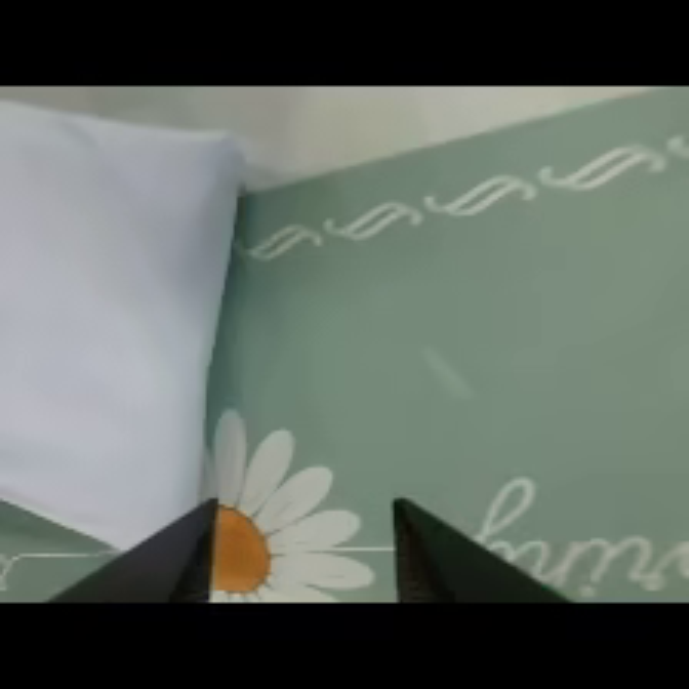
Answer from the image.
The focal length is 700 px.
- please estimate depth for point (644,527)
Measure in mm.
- 227 millimetres
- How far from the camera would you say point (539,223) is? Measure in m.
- 0.220 metres
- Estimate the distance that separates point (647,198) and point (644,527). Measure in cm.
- 10.3 centimetres
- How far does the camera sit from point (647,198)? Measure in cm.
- 20.8 centimetres
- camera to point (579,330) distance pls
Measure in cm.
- 22.1 centimetres
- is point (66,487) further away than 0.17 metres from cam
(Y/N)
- Y
